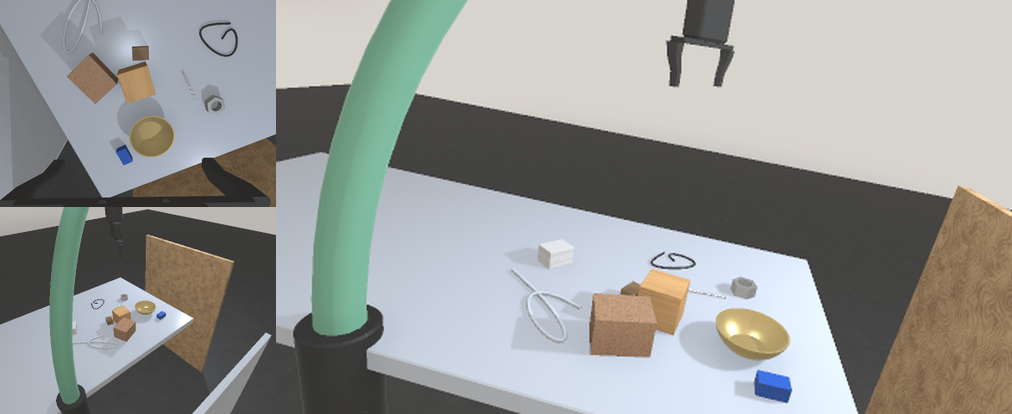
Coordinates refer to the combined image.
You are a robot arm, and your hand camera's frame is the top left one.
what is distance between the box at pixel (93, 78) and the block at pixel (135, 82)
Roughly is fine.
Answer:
9cm
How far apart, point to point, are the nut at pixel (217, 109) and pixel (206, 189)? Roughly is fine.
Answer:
42cm
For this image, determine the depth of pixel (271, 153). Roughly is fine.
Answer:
84cm
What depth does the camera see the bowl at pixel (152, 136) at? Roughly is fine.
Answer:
55cm
